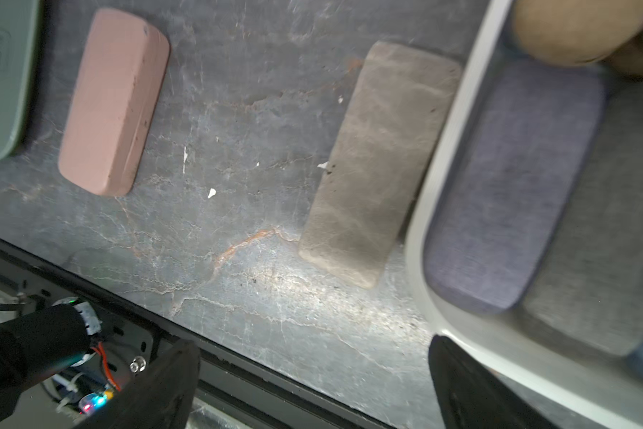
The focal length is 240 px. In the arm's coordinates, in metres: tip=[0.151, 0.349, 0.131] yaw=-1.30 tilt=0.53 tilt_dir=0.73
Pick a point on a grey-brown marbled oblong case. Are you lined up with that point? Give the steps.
Grey-brown marbled oblong case: at (379, 161)
Going straight down, the gripper lands at: (345, 285)
Gap right in the image ~ 0.025 m
Gap up in the image ~ 0.085 m
Image right, in the arm's axes = (cos(yaw), sin(yaw)) = (cos(-1.30), sin(-1.30)) = (0.267, -0.964)
Image up, in the arm's axes = (-sin(yaw), cos(yaw)) = (0.964, 0.267)
Move = gap right * image right + gap up * image up = 0.025 * (0.267, -0.964) + 0.085 * (0.964, 0.267) = (0.089, -0.001) m
Goal = tip + move = (0.151, 0.349) + (0.089, -0.001) = (0.240, 0.348) m
Length of the move = sqrt(0.089**2 + (-0.001)**2) = 0.089 m
Lined up (within 0.02 m)? 0.089 >= 0.02, so no
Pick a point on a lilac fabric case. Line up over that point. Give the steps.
Lilac fabric case: at (509, 191)
Going straight down, the gripper lands at: (345, 285)
Gap right in the image ~ 0.101 m
Gap up in the image ~ 0.063 m
Image right, in the arm's axes = (cos(yaw), sin(yaw)) = (cos(-1.30), sin(-1.30)) = (0.267, -0.964)
Image up, in the arm's axes = (-sin(yaw), cos(yaw)) = (0.964, 0.267)
Move = gap right * image right + gap up * image up = 0.101 * (0.267, -0.964) + 0.063 * (0.964, 0.267) = (0.088, -0.081) m
Goal = tip + move = (0.151, 0.349) + (0.088, -0.081) = (0.239, 0.268) m
Length of the move = sqrt(0.088**2 + (-0.081)**2) = 0.120 m
Already lined up (within 0.02 m)? 0.120 >= 0.02, so no
